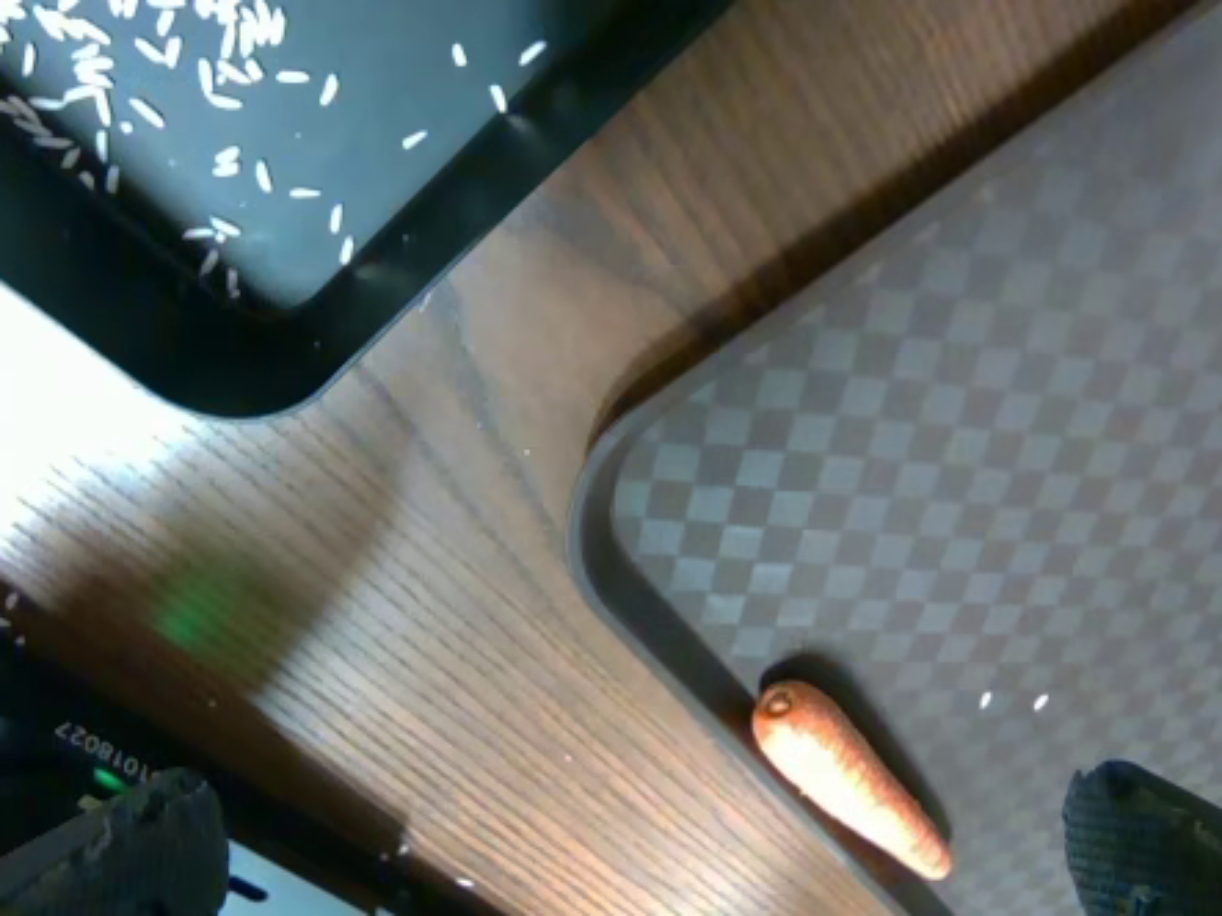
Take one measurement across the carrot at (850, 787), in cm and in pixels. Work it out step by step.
True size ≈ 2.3 cm
Edge pixels: (829, 809), (878, 760)
Apparent size = √((878 − 829)² + (809 − 760)²) = 69 px
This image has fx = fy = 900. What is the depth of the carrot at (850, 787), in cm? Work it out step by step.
Depth = focal length × true size ÷ apparent size = 900 × 2.3 ÷ 69 = 30.0 cm
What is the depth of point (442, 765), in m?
0.299
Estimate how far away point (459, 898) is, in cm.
33.4
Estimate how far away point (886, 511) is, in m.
0.275
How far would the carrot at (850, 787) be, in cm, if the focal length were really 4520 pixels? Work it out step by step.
Depth = focal length × true size ÷ apparent size = 4520 × 2.3 ÷ 69 = 150.7 cm
